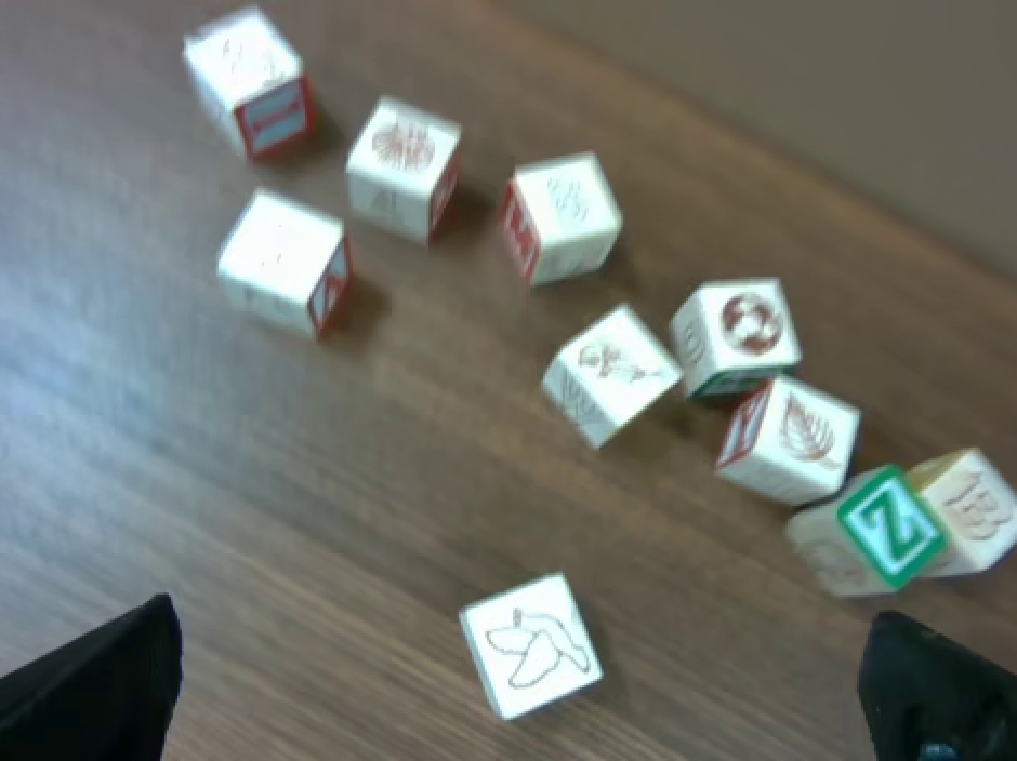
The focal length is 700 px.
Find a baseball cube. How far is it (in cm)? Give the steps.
Location: (561, 217)
Endpoints: (502, 233), (616, 204)
Size in the image = √((616 − 502)² + (233 − 204)²) = 118 px
True size ≈ 4.3 cm
Distance = focal length × true size / size in the image = 700 × 4.3 / 118 = 25.5 cm
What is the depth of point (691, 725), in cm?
22.1
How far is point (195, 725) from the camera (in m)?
0.200
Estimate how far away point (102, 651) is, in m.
0.078
